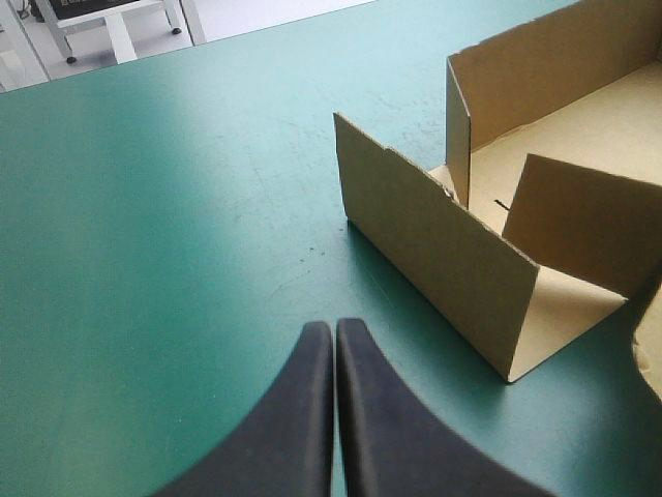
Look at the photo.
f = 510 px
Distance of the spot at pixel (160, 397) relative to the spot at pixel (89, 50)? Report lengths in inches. Looks like 130.4 inches.
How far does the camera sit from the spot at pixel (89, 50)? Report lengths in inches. Around 123.1 inches.
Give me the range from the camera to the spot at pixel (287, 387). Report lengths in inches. I'd estimate 3.4 inches.
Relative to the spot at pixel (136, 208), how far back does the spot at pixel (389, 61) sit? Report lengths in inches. Roughly 6.4 inches farther from the camera.
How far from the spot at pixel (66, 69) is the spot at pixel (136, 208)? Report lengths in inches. Straight line: 119.2 inches.
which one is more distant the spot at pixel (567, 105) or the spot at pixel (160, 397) The farther one is the spot at pixel (567, 105).
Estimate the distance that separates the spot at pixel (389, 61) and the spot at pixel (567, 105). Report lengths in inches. It comes to 8.5 inches.
